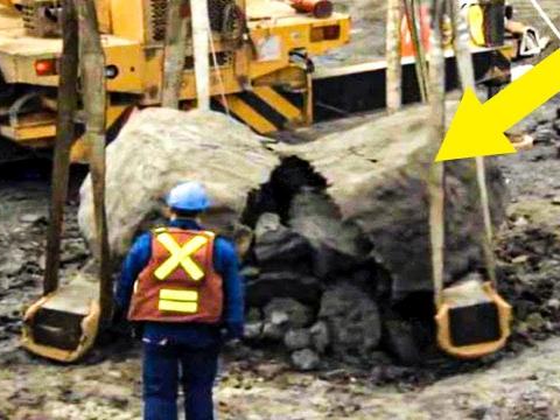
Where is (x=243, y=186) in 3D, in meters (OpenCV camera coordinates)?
(-0.20, -0.13, 8.60)

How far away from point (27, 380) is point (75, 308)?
53cm

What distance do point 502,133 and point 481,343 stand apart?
3.67 ft

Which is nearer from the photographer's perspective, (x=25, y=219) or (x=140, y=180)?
(x=140, y=180)

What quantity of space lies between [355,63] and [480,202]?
8463 mm

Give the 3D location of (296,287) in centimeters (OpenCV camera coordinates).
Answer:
(9, 42, 859)

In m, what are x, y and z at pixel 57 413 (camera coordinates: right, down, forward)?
(-1.07, 0.98, 7.60)

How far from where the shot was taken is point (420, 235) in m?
8.41

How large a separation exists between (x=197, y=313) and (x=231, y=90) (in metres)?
5.21

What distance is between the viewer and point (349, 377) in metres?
8.20

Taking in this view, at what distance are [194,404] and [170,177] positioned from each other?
5.78ft

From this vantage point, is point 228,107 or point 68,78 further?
point 228,107

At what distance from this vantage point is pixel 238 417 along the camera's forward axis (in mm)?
7593

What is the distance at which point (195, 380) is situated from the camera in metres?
7.12

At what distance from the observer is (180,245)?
22.7ft

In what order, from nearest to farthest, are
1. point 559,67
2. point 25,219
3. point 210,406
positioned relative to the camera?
point 210,406 < point 559,67 < point 25,219

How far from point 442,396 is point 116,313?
189cm

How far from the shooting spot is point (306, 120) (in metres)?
12.5

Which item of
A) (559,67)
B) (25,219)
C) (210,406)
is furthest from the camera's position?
(25,219)

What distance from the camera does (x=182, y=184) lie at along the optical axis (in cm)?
795

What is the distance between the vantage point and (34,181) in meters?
12.7

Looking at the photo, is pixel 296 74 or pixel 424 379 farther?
pixel 296 74

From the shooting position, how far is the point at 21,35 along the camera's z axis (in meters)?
11.6
